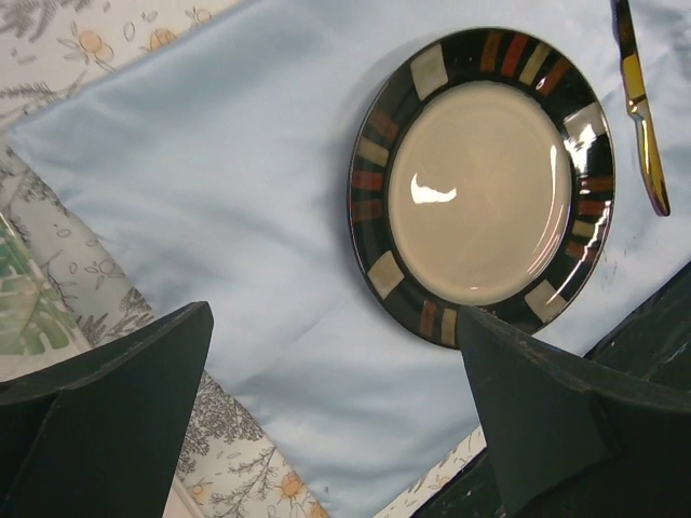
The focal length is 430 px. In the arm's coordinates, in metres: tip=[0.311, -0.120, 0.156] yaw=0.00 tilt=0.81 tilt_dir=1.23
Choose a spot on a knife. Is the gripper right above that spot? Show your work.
Knife: pixel (637, 99)
Where the gripper would land: (266, 265)
Error right in the picture: about 0.314 m
Error up in the picture: about 0.130 m
Picture right, in the arm's axes = (cos(yaw), sin(yaw)) = (cos(0.00), sin(0.00)) = (1.000, 0.000)
Picture up, in the arm's axes = (-sin(yaw), cos(yaw)) = (0.000, 1.000)
Move = error right * picture right + error up * picture up = 0.314 * (1.000, 0.000) + 0.130 * (0.000, 1.000) = (0.314, 0.130) m
Goal = tip + move = (0.311, -0.120) + (0.314, 0.130) = (0.625, 0.010) m
Length of the move = sqrt(0.314^2 + 0.130^2) = 0.340 m
Lined up (within 0.02 m)? 0.340 >= 0.02, so no
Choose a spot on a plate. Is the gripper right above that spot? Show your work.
Plate: pixel (481, 178)
Where the gripper would land: (266, 265)
Error right in the picture: about 0.155 m
Error up in the picture: about 0.059 m
Picture right, in the arm's axes = (cos(yaw), sin(yaw)) = (cos(0.00), sin(0.00)) = (1.000, 0.000)
Picture up, in the arm's axes = (-sin(yaw), cos(yaw)) = (0.000, 1.000)
Move = error right * picture right + error up * picture up = 0.155 * (1.000, 0.000) + 0.059 * (0.000, 1.000) = (0.155, 0.059) m
Goal = tip + move = (0.311, -0.120) + (0.155, 0.059) = (0.466, -0.061) m
Length of the move = sqrt(0.155^2 + 0.059^2) = 0.166 m
Lined up (within 0.02 m)? 0.166 >= 0.02, so no
